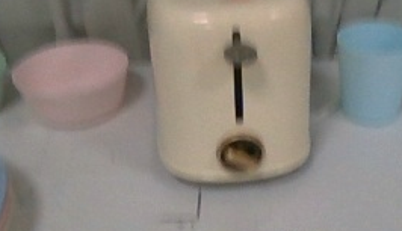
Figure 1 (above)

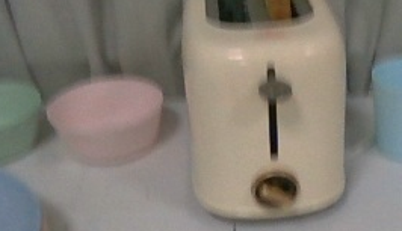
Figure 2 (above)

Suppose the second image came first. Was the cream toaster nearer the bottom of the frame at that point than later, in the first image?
Yes
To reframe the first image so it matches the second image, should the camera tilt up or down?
Up
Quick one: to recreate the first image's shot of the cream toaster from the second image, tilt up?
No
